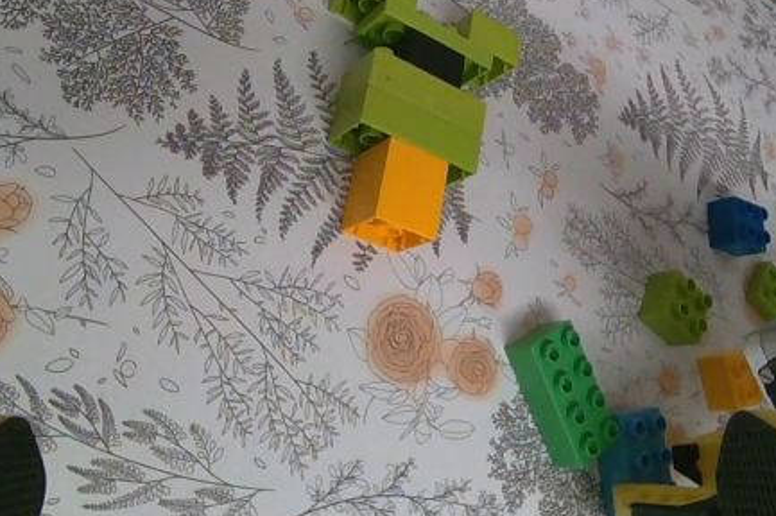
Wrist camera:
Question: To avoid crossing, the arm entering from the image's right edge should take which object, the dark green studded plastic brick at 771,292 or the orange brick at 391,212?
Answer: The dark green studded plastic brick.

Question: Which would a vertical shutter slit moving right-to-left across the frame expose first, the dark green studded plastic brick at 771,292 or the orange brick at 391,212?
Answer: The dark green studded plastic brick.

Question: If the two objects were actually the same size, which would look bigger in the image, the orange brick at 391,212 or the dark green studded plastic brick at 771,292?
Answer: The orange brick.

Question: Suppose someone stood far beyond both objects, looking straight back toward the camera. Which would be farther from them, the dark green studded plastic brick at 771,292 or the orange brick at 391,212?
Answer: The orange brick.

